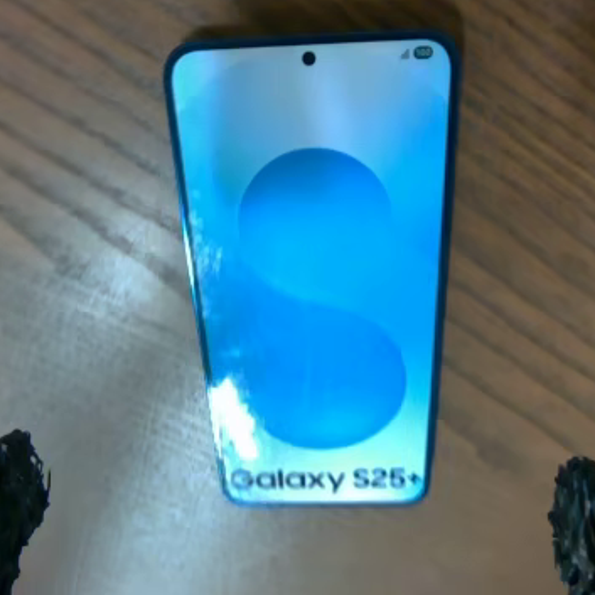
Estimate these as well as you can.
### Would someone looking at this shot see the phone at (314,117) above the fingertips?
yes

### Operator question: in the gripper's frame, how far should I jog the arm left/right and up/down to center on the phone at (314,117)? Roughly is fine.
right 1cm, up 5cm

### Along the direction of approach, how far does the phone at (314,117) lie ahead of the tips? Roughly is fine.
approximately 8cm

